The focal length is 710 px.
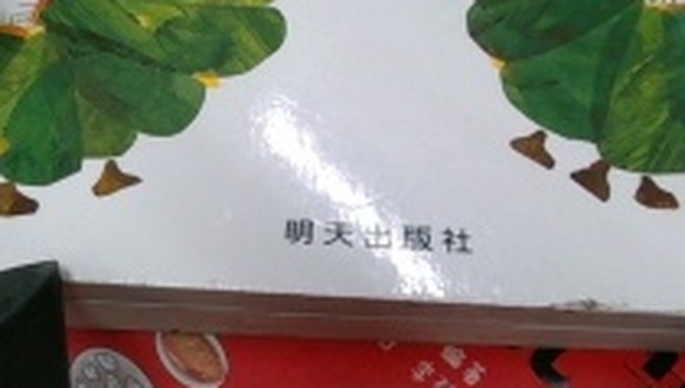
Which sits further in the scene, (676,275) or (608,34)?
(608,34)

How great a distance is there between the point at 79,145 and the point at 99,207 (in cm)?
1.1

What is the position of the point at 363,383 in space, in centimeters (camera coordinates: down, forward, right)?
(2.6, 9.7, 0.3)

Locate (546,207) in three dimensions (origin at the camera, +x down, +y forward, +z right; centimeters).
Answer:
(0.2, 9.0, 2.5)

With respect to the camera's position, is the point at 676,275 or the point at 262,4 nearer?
the point at 676,275

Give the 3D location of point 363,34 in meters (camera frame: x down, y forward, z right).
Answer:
(-0.023, 0.106, 0.003)

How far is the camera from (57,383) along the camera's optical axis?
77mm

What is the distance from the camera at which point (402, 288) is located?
0.082m

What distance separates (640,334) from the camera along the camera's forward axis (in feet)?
0.294

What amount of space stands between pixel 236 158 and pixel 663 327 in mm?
57

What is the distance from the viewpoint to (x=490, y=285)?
0.083 meters

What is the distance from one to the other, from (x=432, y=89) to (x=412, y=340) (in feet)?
0.116

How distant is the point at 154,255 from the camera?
0.270ft

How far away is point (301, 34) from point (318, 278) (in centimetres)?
4.1

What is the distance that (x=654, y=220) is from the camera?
89 millimetres

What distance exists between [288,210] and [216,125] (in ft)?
0.055

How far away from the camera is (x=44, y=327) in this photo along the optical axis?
7.4 cm

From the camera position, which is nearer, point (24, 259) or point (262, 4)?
point (24, 259)

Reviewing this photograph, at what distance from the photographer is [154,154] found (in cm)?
9.1

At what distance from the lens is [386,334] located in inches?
3.87

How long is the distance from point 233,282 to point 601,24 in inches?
2.72
